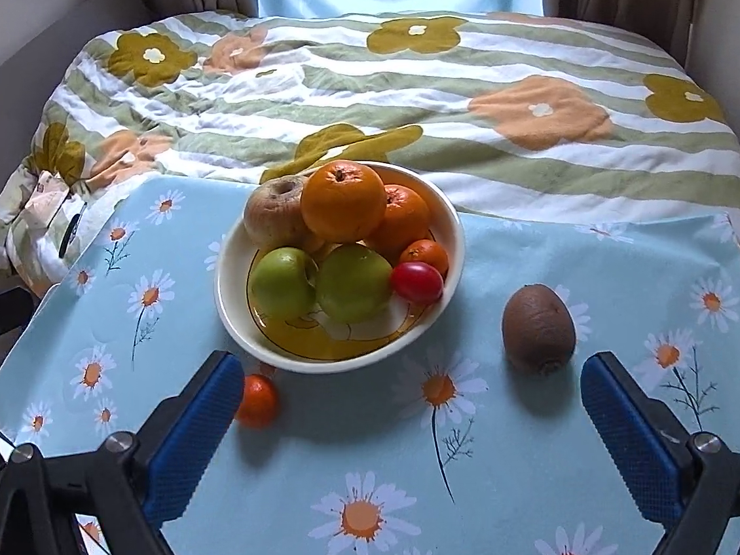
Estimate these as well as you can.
Question: Would rotating the camera to the right push the kiwi further from the centre of view?
Answer: No.

Question: Once the picture is given a quarter turn to the left, is the kiwi positioned lower or higher than the red tomato at (416, 281)?
Answer: Higher.

